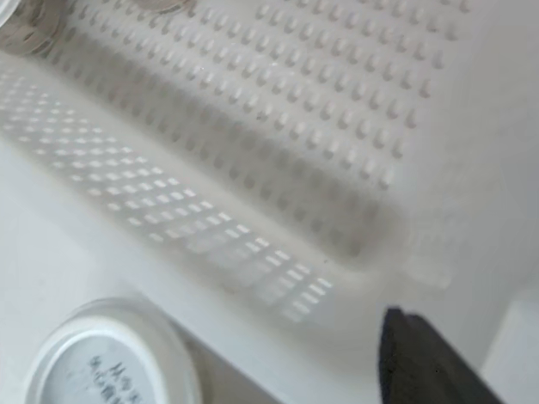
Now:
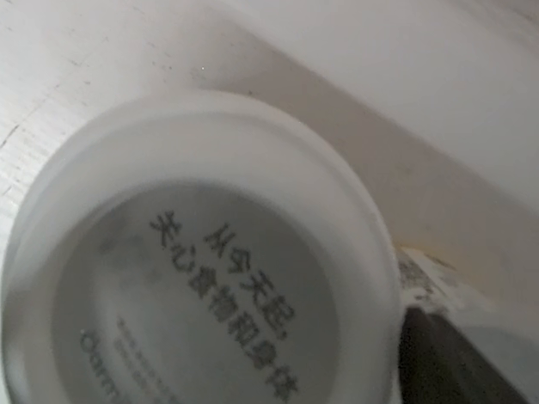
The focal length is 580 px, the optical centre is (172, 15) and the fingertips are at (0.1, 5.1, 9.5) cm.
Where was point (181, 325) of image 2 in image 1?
out of view
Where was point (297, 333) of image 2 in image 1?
out of view
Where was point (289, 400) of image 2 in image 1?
out of view
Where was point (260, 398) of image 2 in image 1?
out of view
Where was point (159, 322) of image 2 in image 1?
out of view
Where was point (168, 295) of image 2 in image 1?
[93, 399]
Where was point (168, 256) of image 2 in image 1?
[94, 378]
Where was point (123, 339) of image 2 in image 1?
out of view
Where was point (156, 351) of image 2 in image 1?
out of view
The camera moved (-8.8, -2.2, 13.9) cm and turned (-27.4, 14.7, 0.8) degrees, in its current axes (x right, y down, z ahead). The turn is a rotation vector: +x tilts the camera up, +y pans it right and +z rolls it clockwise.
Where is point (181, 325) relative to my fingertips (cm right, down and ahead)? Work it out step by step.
Same point in image 1: out of view, so can't triangulate
Depth by eye: about 10.1 cm
Right of the camera: about 0.1 cm
Down from the camera: about 5.1 cm
From the fingertips = (right, down, depth) - fingertips = (0.1, 5.1, 10.1) - (0.1, 5.1, 9.5) = (0.0, 0.0, 0.6) cm
Between the fingers? maybe
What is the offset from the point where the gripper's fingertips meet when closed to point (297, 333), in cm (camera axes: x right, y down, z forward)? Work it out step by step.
Same point in image 1: out of view, so can't triangulate
Depth by eye: about 10.0 cm
Right of the camera: about 2.2 cm
Down from the camera: about 5.1 cm
From the fingertips = (right, down, depth) - fingertips = (2.2, 5.1, 10.0) - (0.1, 5.1, 9.5) = (2.1, 0.0, 0.5) cm
Between the fingers? maybe
